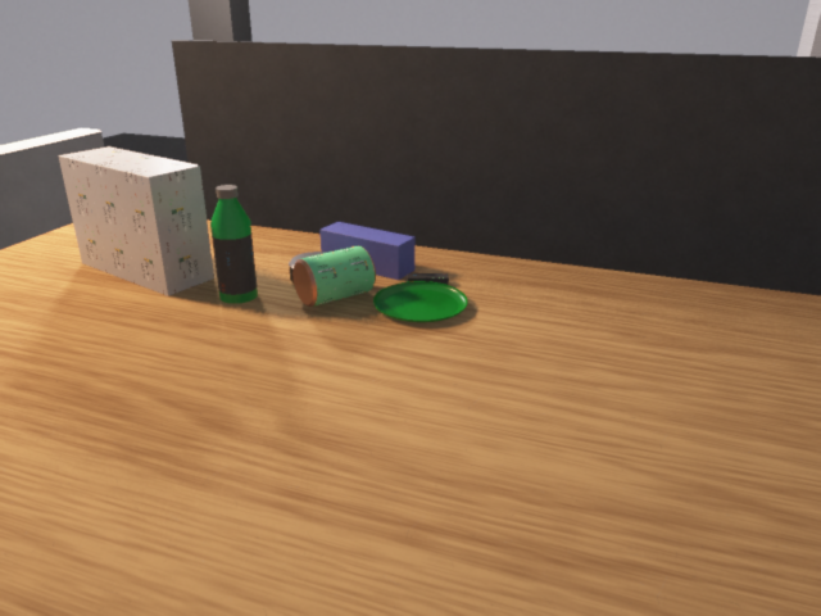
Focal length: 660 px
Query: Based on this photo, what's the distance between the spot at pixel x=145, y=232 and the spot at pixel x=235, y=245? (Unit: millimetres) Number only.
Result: 154
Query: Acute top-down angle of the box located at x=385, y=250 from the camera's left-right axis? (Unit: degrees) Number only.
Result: 31
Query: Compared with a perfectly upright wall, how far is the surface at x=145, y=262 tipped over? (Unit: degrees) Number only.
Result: 0
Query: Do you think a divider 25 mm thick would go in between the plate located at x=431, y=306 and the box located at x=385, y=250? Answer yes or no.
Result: yes
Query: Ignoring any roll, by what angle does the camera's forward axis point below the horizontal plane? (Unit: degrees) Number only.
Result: 25
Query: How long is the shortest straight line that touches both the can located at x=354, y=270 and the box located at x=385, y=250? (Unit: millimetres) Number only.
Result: 48
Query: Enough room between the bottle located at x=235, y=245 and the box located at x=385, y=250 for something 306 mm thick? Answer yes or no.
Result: no
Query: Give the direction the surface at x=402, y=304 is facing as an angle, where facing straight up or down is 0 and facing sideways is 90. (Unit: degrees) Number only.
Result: 0
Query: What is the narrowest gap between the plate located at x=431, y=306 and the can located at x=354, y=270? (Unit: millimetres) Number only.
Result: 11
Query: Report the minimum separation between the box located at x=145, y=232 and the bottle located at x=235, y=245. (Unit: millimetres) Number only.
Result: 59
